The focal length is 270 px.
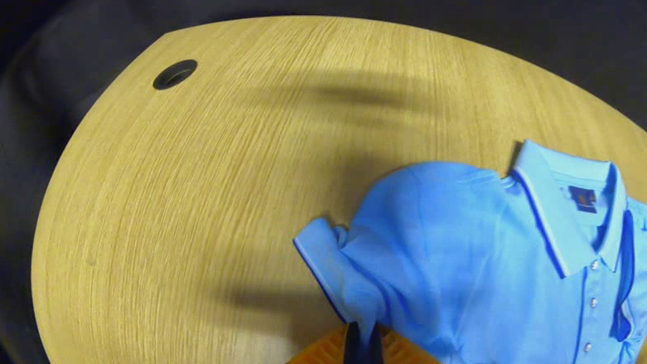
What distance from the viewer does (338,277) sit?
0.144 meters

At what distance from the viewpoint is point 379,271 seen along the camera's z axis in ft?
0.465

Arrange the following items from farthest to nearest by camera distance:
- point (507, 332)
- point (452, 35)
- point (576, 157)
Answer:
point (452, 35), point (576, 157), point (507, 332)

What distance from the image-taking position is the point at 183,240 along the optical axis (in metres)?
0.166

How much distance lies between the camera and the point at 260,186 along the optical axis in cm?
17.9

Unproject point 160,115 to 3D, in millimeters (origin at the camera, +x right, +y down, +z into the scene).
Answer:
(-164, -80, 221)

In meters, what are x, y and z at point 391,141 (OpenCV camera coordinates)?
(0.049, -0.035, 0.189)

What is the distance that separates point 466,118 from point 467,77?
0.069 m

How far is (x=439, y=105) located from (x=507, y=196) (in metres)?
0.104

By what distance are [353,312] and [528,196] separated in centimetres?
16.1

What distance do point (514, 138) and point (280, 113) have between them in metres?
0.203

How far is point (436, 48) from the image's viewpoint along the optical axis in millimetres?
246

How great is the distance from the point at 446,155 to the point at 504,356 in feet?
0.573

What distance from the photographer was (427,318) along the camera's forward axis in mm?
125

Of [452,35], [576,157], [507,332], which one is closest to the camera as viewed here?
[507,332]

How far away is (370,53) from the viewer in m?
0.239

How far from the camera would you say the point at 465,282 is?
13.6 centimetres

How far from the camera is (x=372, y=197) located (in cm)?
16.6

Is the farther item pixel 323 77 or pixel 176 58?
pixel 176 58

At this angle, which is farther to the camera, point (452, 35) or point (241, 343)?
point (452, 35)

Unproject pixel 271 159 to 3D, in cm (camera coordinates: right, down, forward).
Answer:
(-3.8, -1.9, 18.8)

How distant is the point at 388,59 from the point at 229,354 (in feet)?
1.017

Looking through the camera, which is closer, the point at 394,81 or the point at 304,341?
the point at 304,341
